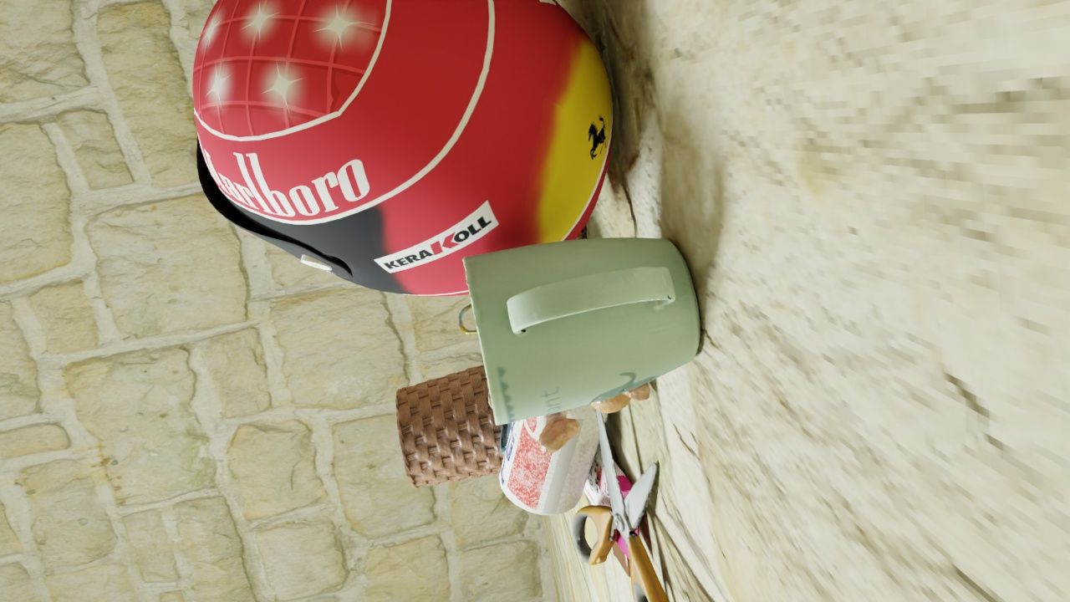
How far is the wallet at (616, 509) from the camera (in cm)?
74.3
